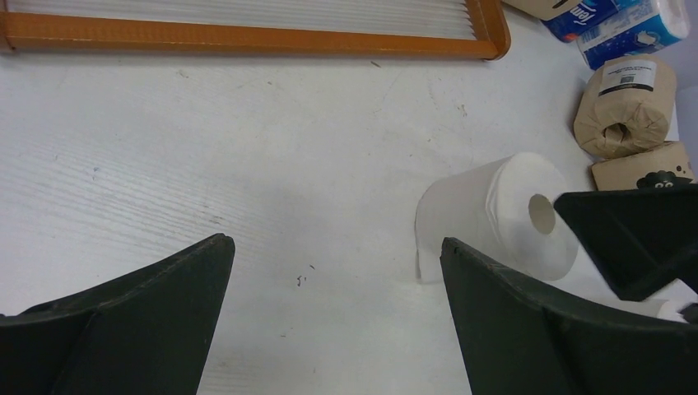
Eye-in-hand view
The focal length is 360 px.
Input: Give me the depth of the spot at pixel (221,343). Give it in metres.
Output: Approx. 0.259 metres.
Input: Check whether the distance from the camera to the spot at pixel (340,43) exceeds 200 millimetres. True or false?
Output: True.
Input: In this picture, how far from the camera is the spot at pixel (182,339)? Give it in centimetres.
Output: Approx. 10.5 centimetres.
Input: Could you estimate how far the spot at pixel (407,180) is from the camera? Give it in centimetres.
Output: Approx. 37.0 centimetres.
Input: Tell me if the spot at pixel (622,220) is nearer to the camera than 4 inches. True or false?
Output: False.
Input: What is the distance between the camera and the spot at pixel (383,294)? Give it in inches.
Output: Approx. 13.0 inches.
